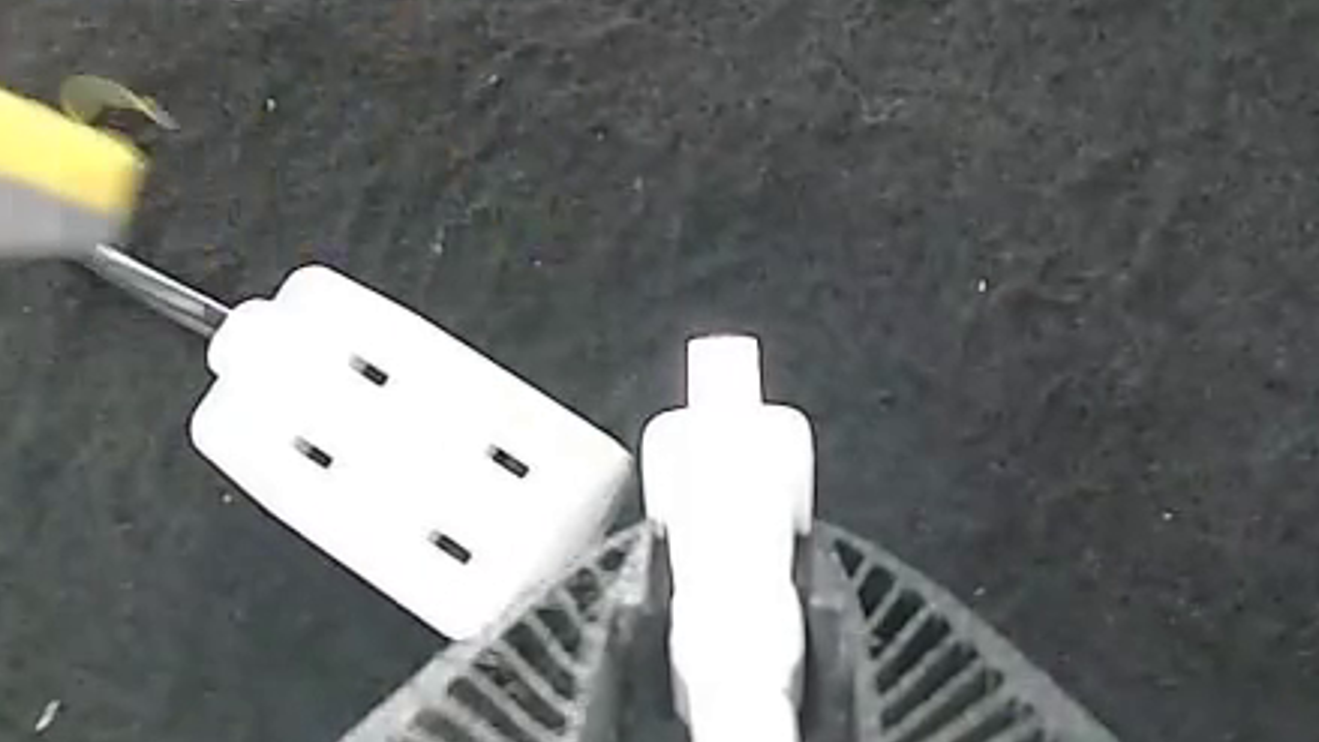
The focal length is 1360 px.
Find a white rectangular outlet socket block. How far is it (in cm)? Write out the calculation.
Pixel: (452, 485)
Opposite edges: (328, 554), (466, 346)
Size in the image = √((466 − 328)² + (554 − 346)²) = 250 px
Physical size ≈ 3.0 cm
Distance = focal length × physical size ÷ size in the image = 1360 × 3.0 ÷ 250 = 16.3 cm
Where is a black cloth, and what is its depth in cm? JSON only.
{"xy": [944, 43], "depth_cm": 18.5}
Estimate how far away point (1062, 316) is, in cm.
17.6
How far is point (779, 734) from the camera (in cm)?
11.8
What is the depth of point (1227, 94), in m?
0.179
